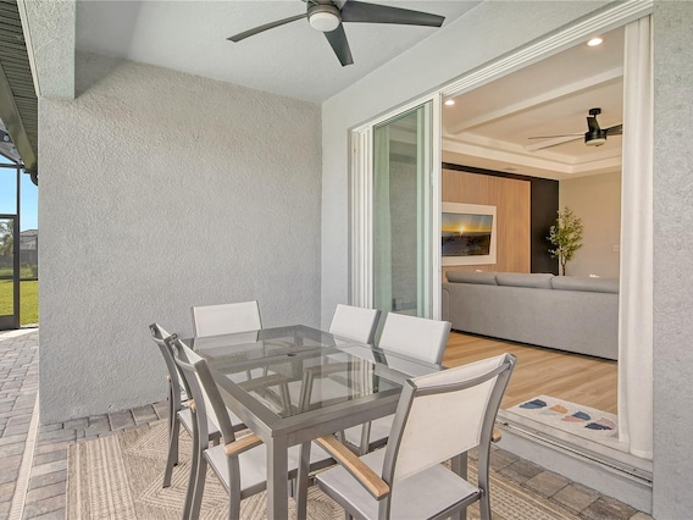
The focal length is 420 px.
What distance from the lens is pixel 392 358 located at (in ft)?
7.01

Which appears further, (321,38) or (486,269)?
(486,269)

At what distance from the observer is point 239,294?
395 cm

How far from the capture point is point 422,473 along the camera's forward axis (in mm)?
1500

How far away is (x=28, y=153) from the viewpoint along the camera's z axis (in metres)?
5.79

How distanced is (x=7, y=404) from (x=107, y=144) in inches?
92.6

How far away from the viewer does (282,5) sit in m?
2.61

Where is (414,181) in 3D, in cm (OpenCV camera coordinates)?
(54, -63, 332)

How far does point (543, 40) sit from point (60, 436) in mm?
3994

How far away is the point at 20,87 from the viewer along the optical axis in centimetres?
361

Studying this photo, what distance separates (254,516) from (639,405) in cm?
192

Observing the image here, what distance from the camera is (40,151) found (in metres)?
3.13

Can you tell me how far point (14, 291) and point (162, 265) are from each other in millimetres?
5071

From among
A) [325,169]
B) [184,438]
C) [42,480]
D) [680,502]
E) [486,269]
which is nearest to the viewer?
[680,502]

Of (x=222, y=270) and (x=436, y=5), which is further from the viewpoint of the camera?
(x=222, y=270)

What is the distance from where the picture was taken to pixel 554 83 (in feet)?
13.7

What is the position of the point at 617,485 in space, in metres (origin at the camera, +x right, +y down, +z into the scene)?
(1.32, 1.10, 1.99)

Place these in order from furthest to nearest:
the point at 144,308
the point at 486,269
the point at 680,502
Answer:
the point at 486,269
the point at 144,308
the point at 680,502

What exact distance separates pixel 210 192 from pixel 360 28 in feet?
6.16

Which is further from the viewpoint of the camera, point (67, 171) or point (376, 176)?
point (376, 176)

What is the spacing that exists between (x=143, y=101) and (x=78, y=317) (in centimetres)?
179

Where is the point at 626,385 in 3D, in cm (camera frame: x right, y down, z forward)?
(141, 63, 205)

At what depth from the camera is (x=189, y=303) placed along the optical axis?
371cm
